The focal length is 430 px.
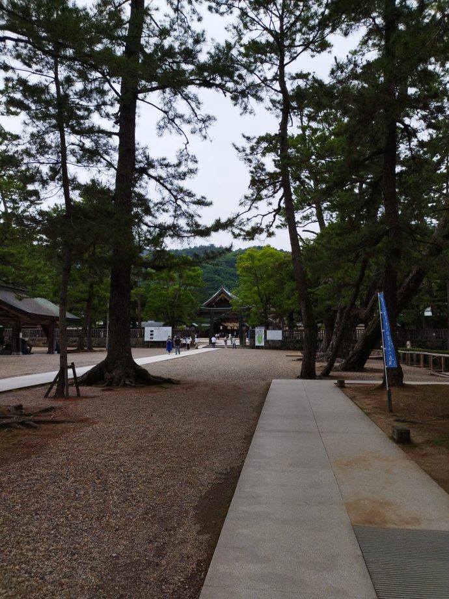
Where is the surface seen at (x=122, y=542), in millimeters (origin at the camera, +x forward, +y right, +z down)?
(2871, -682, 1627)

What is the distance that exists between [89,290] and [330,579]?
30990 mm

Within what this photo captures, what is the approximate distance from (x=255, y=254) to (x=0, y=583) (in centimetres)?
3504

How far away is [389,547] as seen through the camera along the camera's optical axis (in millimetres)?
2809

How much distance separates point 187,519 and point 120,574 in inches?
34.3

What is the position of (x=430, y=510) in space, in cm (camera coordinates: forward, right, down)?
(341, 164, 168)

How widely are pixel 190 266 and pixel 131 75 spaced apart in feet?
21.1

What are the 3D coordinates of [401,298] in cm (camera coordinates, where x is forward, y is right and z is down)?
(1311, 540, -3)

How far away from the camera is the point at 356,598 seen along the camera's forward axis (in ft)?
7.31

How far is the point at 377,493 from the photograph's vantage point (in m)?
3.80

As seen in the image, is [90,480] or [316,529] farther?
[90,480]

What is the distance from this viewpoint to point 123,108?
12438 mm

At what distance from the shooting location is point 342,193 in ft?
44.8

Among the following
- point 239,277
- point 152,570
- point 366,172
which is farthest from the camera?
point 239,277

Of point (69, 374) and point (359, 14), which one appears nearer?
point (359, 14)

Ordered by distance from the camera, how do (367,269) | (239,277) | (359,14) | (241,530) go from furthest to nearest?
(239,277) → (367,269) → (359,14) → (241,530)

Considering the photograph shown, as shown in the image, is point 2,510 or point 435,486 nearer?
point 2,510

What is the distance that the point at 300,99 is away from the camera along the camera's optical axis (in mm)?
11188

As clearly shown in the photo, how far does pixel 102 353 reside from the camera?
30.3m

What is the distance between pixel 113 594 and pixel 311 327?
12.2m

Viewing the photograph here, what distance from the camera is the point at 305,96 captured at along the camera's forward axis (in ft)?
33.9

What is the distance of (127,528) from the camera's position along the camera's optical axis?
10.1 ft

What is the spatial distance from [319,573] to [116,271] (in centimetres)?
1069
